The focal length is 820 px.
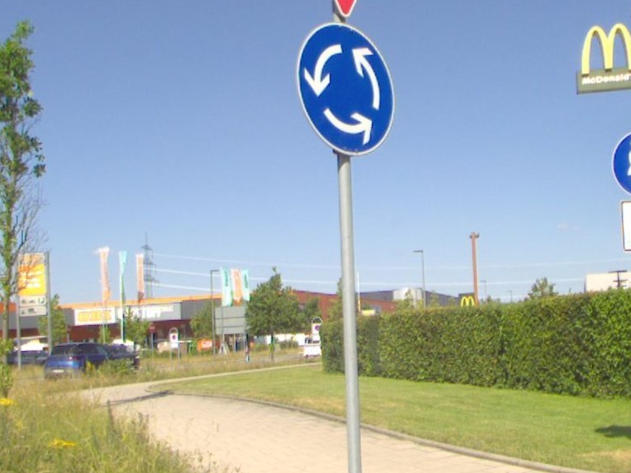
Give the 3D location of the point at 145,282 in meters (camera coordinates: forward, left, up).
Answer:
(76.25, 15.71, -4.13)

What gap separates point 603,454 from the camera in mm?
7674

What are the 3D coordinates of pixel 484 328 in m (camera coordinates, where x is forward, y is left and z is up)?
(15.91, -3.30, -1.72)

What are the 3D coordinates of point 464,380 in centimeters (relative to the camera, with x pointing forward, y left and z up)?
(1669, -308, -287)

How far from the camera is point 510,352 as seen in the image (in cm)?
1522

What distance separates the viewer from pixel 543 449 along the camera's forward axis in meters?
8.11

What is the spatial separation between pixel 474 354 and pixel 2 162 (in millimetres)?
9456

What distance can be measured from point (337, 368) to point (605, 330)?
41.1 ft

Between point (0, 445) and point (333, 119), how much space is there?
5.88 m

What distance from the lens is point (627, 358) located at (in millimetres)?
12023

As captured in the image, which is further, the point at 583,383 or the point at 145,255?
the point at 145,255

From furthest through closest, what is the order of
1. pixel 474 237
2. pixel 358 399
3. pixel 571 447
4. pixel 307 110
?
pixel 474 237
pixel 358 399
pixel 571 447
pixel 307 110

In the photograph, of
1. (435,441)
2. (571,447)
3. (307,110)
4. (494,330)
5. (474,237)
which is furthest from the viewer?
(474,237)

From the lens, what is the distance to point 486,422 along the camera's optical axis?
10434 millimetres

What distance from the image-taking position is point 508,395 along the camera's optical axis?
1380 centimetres

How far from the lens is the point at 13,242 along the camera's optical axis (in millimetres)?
13592

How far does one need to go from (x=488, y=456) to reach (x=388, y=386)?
9540 mm

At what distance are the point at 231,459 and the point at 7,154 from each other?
285 inches

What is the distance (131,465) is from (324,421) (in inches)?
193

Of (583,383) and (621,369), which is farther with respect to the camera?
(583,383)

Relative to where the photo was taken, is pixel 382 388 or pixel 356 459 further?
pixel 382 388

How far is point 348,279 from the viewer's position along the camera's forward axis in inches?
2211

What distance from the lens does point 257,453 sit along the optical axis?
9122mm
